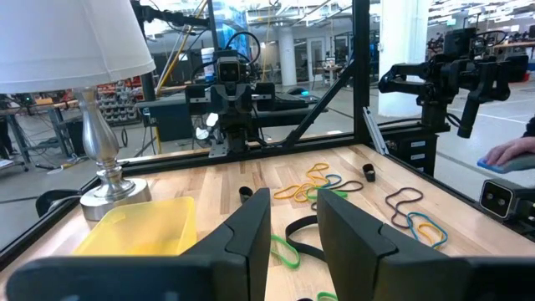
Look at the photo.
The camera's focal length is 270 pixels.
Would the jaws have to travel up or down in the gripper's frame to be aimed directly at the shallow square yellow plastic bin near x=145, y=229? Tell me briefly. It's down.
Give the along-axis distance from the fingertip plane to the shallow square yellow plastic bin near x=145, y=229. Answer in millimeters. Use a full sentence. Measured along the approach axis, the fingertips are short of the shallow square yellow plastic bin near x=145, y=229 by 215 millimeters.
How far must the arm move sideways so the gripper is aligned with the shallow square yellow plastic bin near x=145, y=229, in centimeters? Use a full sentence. The off-center distance of the shallow square yellow plastic bin near x=145, y=229 from the gripper centerline is 18.2 centimeters left.
